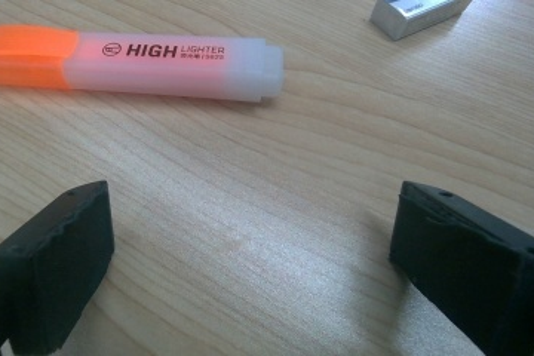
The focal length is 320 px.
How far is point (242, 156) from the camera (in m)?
0.115
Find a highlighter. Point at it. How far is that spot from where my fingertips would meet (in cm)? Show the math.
Where the fingertips would meet: at (248, 196), depth: about 11.2 cm
Highlighter: at (125, 60), depth: about 11.9 cm
Forward = object depth - fingertip depth = 11.9 - 11.2 = 0.7 cm
Right of the fingertips: about -4.5 cm
Down from the fingertips: about -5.0 cm
Distance = sqrt(forward^2 + right^2 + down^2) = sqrt(0.7^2 + (-4.5)^2 + (-5.0)^2) = 6.8 cm
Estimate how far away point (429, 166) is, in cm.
11.3
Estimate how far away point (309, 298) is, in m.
0.092
